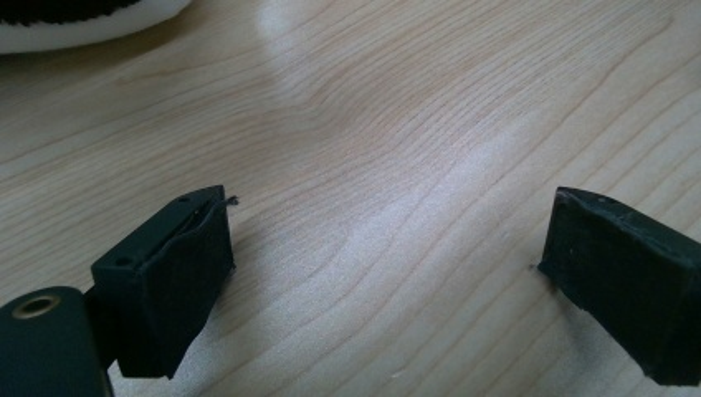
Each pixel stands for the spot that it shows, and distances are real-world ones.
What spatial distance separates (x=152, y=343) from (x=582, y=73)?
6.00 inches

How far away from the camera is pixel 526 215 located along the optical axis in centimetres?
10.4

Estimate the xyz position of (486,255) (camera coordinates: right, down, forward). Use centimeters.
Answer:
(3.8, 1.6, 9.9)

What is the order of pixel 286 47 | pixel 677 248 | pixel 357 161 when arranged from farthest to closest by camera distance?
pixel 286 47 > pixel 357 161 > pixel 677 248

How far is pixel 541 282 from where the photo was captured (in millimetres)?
96

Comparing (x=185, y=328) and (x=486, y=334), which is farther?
(x=486, y=334)

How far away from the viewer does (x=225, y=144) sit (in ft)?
0.380

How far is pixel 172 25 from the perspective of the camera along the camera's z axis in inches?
5.53

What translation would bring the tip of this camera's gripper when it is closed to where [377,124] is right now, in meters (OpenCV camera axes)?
(-0.001, -0.032, 0.005)

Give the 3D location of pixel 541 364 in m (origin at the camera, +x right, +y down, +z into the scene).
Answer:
(0.047, 0.041, 0.087)

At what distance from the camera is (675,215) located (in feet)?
0.341

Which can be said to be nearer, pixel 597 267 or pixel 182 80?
pixel 597 267

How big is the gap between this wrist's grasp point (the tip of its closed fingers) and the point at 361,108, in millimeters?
39

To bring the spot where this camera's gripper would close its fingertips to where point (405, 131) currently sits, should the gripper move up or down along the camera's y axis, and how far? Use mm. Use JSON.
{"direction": "up", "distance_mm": 29}

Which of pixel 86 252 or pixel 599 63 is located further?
pixel 599 63

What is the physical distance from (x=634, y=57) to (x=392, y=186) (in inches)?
4.20

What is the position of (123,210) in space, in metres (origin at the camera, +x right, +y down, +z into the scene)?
(-0.068, 0.004, 0.106)

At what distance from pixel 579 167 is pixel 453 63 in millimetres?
56

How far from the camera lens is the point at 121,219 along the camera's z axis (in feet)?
0.344

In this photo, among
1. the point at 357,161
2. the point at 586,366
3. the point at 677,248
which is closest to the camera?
the point at 677,248

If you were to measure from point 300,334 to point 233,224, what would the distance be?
0.037 meters

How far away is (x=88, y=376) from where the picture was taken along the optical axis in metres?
0.045

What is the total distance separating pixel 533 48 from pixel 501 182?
0.202 ft

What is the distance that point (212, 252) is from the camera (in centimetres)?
7.8

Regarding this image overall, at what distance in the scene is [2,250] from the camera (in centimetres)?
10.1

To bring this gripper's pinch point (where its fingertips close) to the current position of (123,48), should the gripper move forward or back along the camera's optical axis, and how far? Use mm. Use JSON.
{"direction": "forward", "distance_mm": 22}

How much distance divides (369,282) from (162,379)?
56 millimetres
